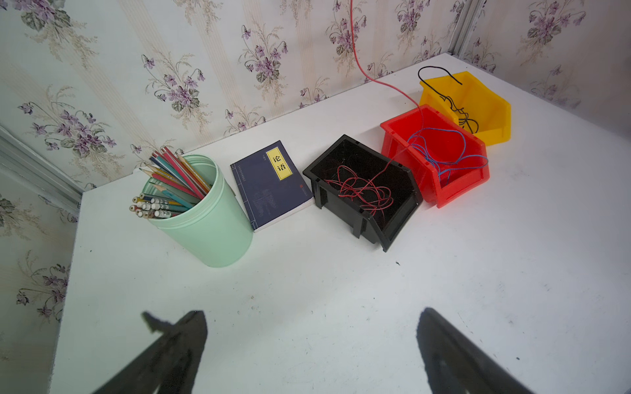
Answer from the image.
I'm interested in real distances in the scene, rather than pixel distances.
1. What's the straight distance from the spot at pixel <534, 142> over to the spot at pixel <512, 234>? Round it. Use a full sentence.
In the real scene, the spot at pixel <534, 142> and the spot at pixel <512, 234> are separated by 10 in, point to point.
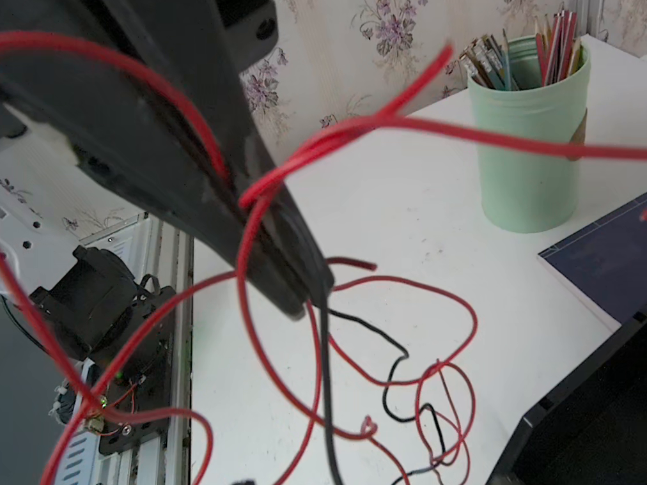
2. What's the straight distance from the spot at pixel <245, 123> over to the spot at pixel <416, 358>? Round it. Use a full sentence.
In the real scene, the spot at pixel <245, 123> and the spot at pixel <416, 358> are separated by 14 in, point to point.
